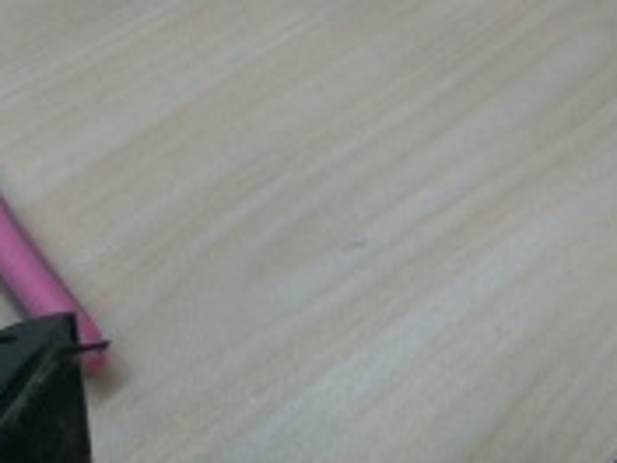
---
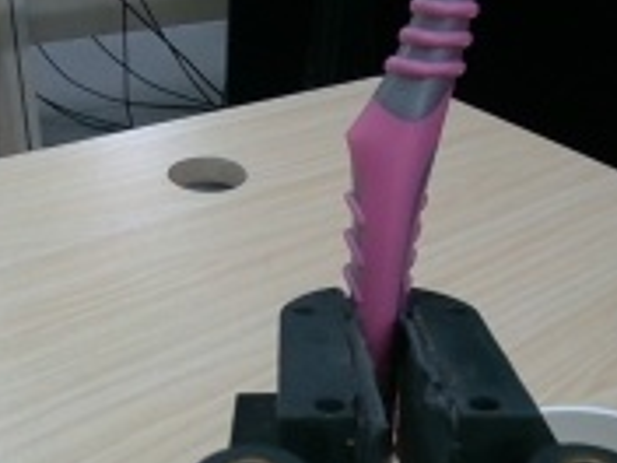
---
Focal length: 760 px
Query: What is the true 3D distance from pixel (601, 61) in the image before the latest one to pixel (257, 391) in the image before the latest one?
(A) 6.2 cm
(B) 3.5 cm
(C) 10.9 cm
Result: C
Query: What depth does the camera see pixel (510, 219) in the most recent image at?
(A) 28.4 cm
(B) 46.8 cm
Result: B
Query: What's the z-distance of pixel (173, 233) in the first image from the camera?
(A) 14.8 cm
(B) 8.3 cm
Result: A
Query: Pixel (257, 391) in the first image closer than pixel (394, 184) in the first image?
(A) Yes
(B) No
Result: A
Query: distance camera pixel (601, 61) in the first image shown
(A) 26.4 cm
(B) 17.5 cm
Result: B
